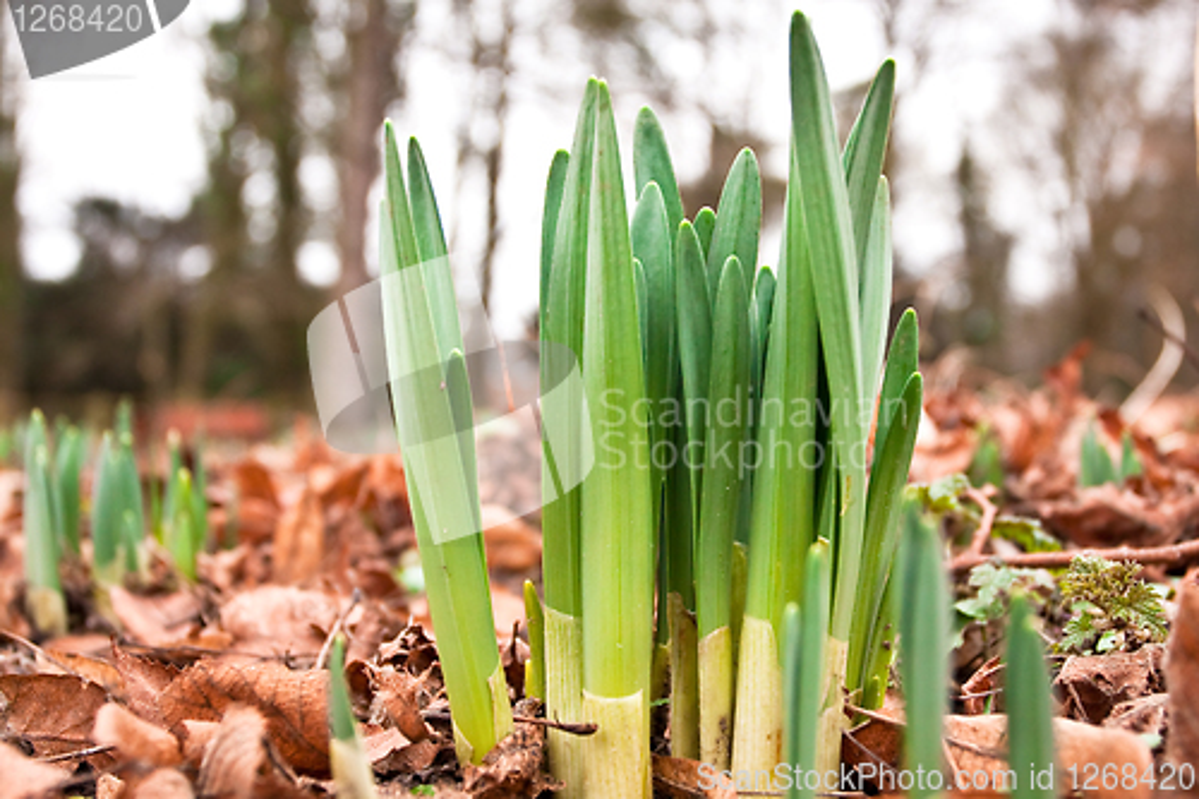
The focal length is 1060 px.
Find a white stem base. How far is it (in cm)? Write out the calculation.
Location: (564, 699)
Opposite edges: (559, 613), (569, 797)
Span in the image = sqrt((569 - 559)**2 + (797 - 613)**2) = 184 px
Physical span ~ 3.7 cm
Depth = focal length * physical span / span in the image = 1060 * 3.7 / 184 = 21.3 cm
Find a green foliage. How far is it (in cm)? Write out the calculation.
Location: (437, 449)
Opposite edges: (389, 123), (480, 761)
Span in the image = sqrt((480 - 389)**2 + (761 - 123)**2) = 644 px
Physical span ~ 12.0 cm
Depth = focal length * physical span / span in the image = 1060 * 12.0 / 644 = 19.8 cm
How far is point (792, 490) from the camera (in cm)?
19.9
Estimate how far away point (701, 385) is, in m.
0.207
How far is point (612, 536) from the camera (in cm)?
19.6
